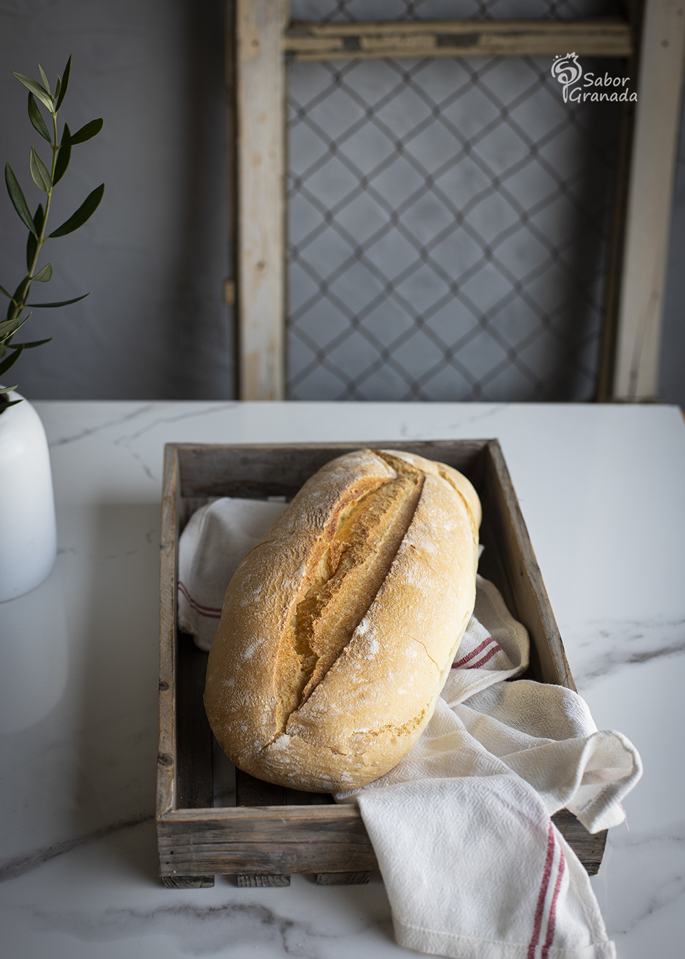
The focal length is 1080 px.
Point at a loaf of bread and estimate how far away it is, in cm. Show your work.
Position in the image: (345, 623)
Edges: (268, 781), (426, 462)
Size in the image = sqrt((426 - 268)^2 + (781 - 462)^2) = 356 px
Real size ≈ 25.1 cm
Depth = focal length * real size / size in the image = 1080 * 25.1 / 356 = 76.1 cm
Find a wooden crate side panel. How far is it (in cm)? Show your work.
Position in the image: (168, 633)
Edges: (165, 812), (170, 446)
Size in the image = sqrt((170 - 165)^2 + (812 - 446)^2) = 366 px
Real size ≈ 25.8 cm
Depth = focal length * real size / size in the image = 1080 * 25.8 / 366 = 76.1 cm
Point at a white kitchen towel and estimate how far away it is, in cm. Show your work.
Position in the image: (217, 558)
Edges: (184, 631), (244, 501)
Size in the image = sqrt((244 - 184)^2 + (631 - 501)^2) = 143 px
Real size ≈ 12.2 cm
Depth = focal length * real size / size in the image = 1080 * 12.2 / 143 = 92.1 cm
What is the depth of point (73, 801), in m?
0.750
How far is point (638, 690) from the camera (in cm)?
83.8
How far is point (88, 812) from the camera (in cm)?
74.4
